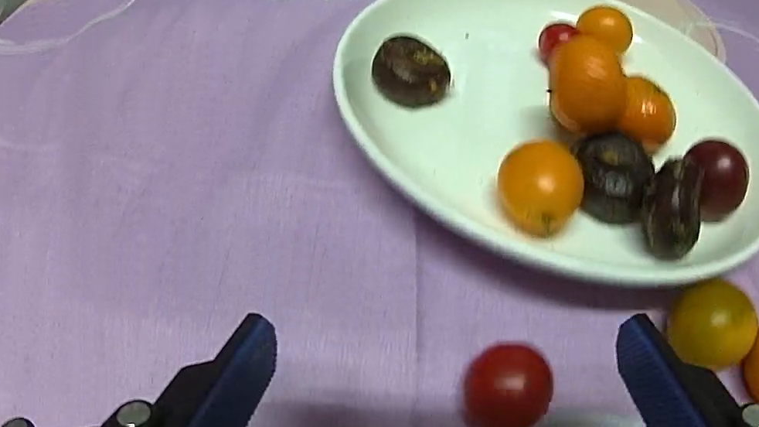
> need width of the small orange fruit at x=541, y=183
Roughly is fine.
About 36 mm across.
> How far does the orange tomato at x=588, y=79 sit from the small orange fruit at x=541, y=183? Roughly is fine.
Somewhere around 58 mm.
> Need to know the nearer one: the red tomato at x=506, y=390 or the small orange fruit at x=541, y=183.
It looks like the red tomato is nearer.
